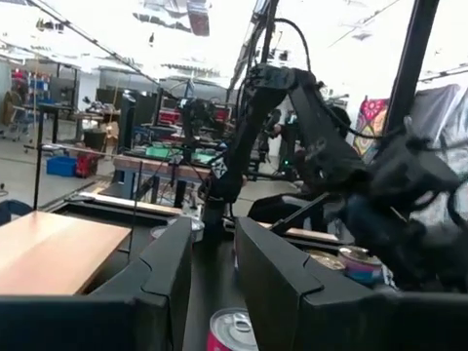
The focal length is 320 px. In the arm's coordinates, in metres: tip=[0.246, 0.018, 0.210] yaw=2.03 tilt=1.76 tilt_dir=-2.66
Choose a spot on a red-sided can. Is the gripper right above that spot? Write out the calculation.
Red-sided can: pixel (230, 330)
Spot straight below the gripper: below the picture
Error right in the picture ≈ 0.074 m
Error up in the picture ≈ 0.263 m
Picture right, in the arm's axes = (cos(yaw), sin(yaw)) = (cos(2.03), sin(2.03)) = (-0.443, 0.896)
Picture up, in the arm's axes = (-sin(yaw), cos(yaw)) = (-0.896, -0.443)
Move = error right × picture right + error up × picture up = 0.074 × (-0.443, 0.896) + 0.263 × (-0.896, -0.443) = (-0.268, -0.050) m
New position = tip + move = (0.246, 0.018) + (-0.268, -0.050) = (-0.022, -0.032) m
Length of the move = √((-0.268)² + (-0.050)²) = 0.273 m
Lined up (within 0.02 m)? 0.273 ≥ 0.02, so no
